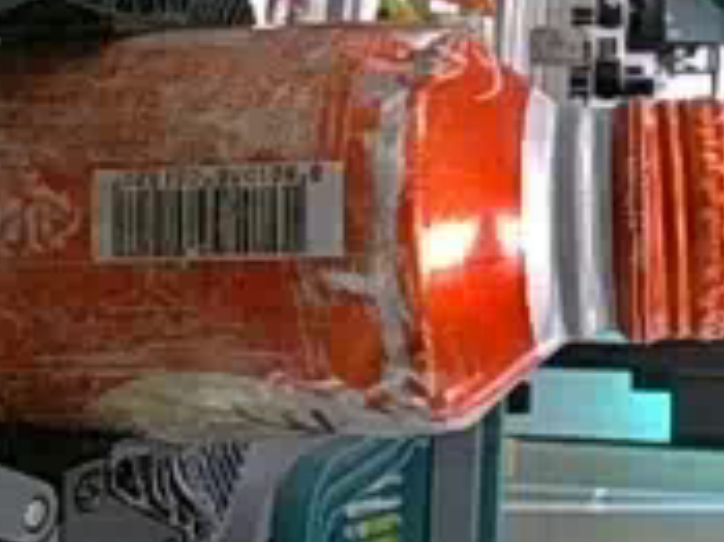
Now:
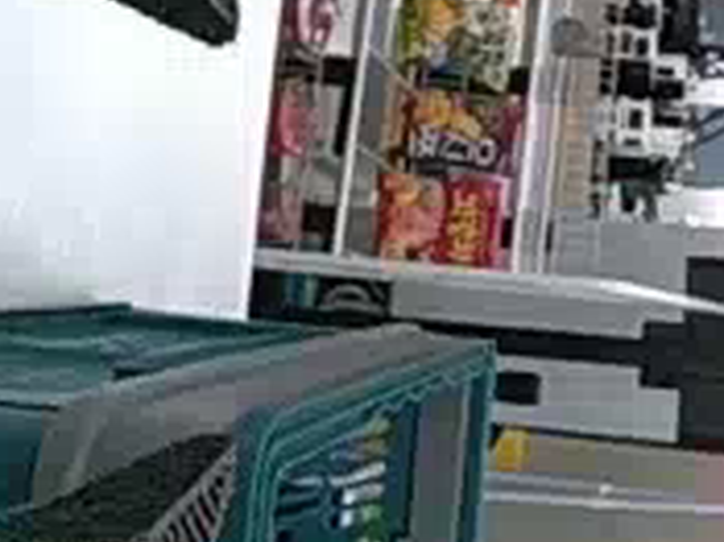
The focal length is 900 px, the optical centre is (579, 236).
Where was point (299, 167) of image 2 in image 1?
hidden
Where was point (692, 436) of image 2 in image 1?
[685, 435]
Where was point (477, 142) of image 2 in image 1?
hidden
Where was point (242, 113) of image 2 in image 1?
hidden
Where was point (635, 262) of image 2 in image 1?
hidden
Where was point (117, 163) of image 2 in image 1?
hidden
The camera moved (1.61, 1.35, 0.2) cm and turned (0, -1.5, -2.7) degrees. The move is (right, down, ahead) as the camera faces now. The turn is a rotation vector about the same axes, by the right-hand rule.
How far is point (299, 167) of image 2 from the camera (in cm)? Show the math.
In image 1: hidden, so can't triangulate
Estimated depth ≈ 156.4 cm
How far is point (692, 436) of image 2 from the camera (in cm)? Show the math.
In image 1: (685, 435)
Lens distortion: small
Without the rotation = (685, 435) rotated by (0, 1.5, 2.7) degrees = (699, 441)
Shift in x = 699 - 692 = 7 px, too small to triangulate
Estimated depth ≈ 160.3 cm
